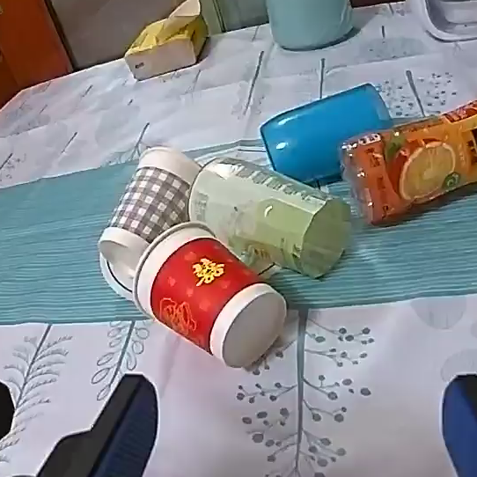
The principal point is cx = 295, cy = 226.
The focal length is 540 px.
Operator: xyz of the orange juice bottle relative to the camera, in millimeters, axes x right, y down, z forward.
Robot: 74, -52, 361
